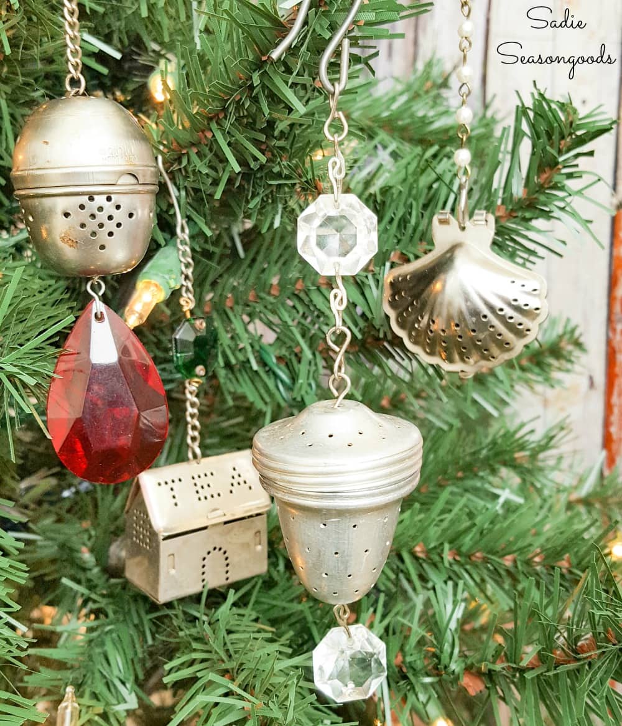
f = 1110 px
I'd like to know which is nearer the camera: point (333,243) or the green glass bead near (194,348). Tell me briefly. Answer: Point (333,243) is nearer.
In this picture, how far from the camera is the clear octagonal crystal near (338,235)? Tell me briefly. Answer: Approximately 0.241 metres.
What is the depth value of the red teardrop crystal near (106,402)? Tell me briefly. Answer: Somewhere near 0.252 metres.
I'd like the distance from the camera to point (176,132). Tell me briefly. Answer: That's 0.260 metres.
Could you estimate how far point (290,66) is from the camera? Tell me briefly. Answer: Its depth is about 0.238 metres.
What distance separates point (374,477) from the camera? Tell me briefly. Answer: Point (374,477) sits about 0.226 metres away.
